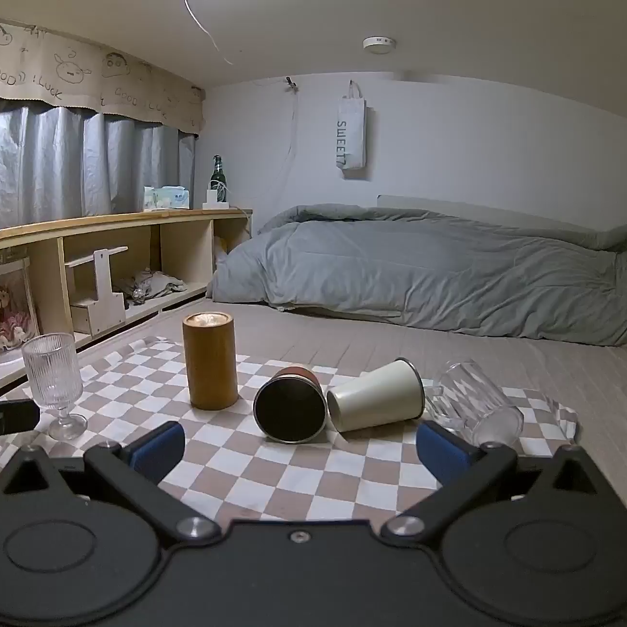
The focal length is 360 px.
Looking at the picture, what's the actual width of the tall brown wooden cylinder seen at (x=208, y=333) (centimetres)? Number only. 6.8
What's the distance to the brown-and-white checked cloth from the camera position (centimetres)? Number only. 35.7
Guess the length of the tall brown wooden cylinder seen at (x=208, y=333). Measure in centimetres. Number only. 13.3
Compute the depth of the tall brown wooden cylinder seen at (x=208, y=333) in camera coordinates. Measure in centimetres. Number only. 44.9
